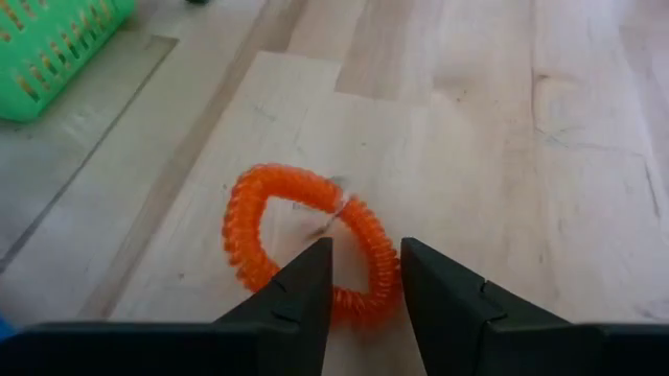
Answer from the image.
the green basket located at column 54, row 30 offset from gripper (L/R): 13.2 centimeters left
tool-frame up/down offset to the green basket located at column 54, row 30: 7.1 centimeters up
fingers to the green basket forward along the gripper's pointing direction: 6.2 centimeters
